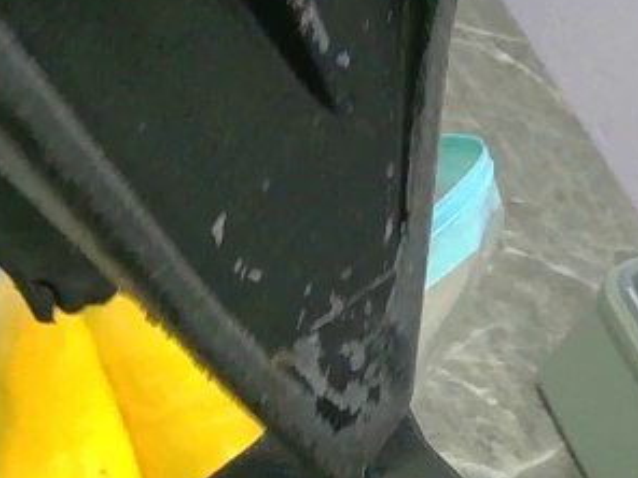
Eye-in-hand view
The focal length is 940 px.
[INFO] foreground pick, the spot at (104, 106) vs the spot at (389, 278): The spot at (104, 106)
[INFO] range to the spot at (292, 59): 0.075 metres
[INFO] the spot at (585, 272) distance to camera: 0.692 metres
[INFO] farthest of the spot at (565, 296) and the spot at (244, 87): The spot at (565, 296)
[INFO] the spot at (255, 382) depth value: 0.081 metres
